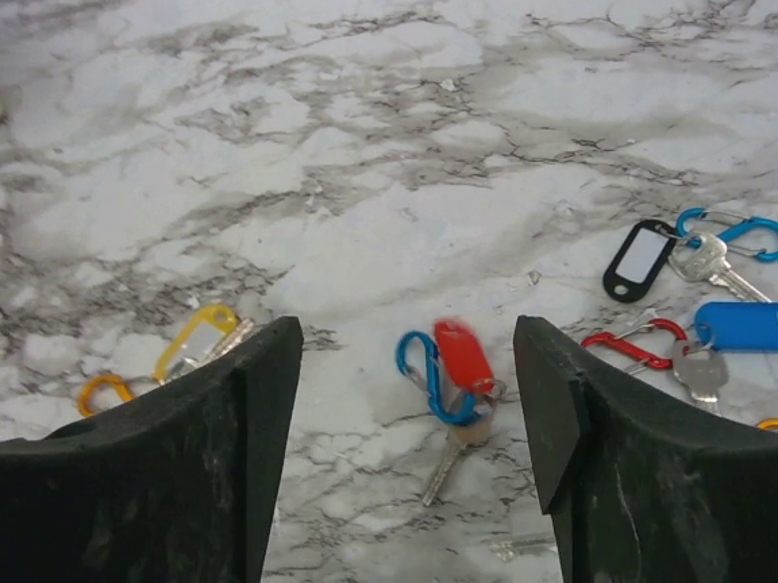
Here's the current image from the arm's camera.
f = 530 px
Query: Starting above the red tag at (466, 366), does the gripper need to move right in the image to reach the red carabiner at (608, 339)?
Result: Yes
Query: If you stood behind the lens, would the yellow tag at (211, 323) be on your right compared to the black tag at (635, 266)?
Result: No
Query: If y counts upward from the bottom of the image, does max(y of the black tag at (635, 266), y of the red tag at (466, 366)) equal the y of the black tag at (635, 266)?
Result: Yes
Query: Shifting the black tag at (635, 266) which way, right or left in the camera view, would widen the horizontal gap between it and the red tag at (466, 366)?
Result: Right
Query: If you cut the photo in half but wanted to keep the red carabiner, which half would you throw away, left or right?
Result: Left
